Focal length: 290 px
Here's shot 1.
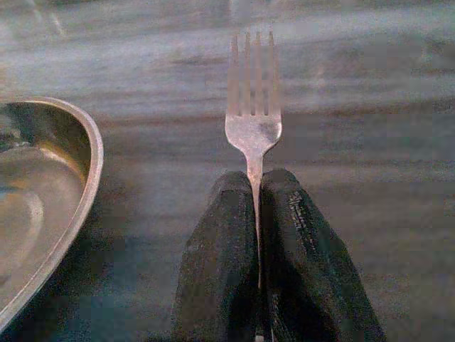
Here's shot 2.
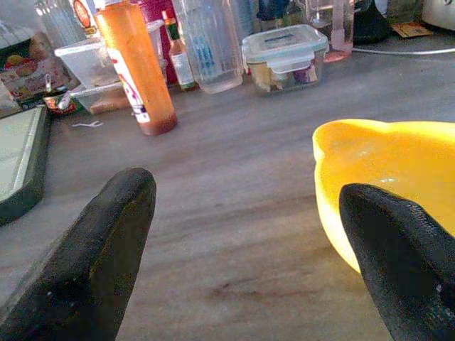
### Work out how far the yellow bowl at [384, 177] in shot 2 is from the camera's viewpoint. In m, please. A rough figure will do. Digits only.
0.19

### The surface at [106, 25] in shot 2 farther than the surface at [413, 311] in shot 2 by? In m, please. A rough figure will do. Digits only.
0.24

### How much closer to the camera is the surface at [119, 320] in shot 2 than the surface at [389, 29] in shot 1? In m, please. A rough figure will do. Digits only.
0.15

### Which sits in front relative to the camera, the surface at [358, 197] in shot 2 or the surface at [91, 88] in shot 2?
surface at [358, 197] in shot 2

